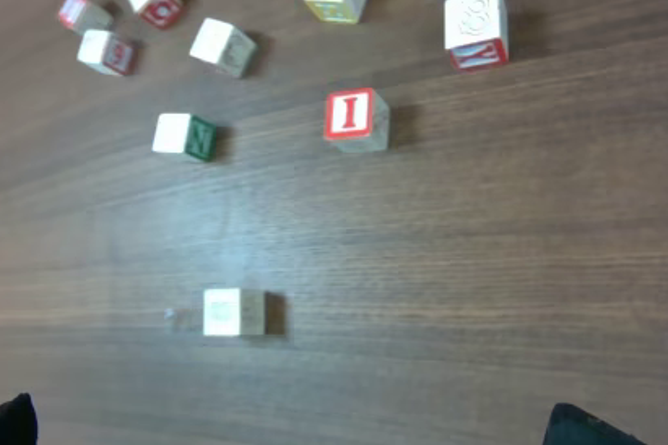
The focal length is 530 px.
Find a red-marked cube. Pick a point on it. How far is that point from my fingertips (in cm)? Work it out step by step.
Where the fingertips would meet: pixel (287, 429), depth ≈ 9.5 cm
Red-marked cube: pixel (356, 108), depth ≈ 31.5 cm
Ahead = object depth − fingertip depth = 31.5 − 9.5 = 22.0 cm
Right of the fingertips ≈ 4.1 cm
Down from the fingertips ≈ -11.1 cm
Distance = √(ahead² + right² + down²) = √(22.0² + 4.1² + (-11.1)²) = 25.0 cm
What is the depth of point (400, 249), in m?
0.319
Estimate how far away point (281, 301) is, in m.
0.356
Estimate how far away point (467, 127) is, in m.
0.311
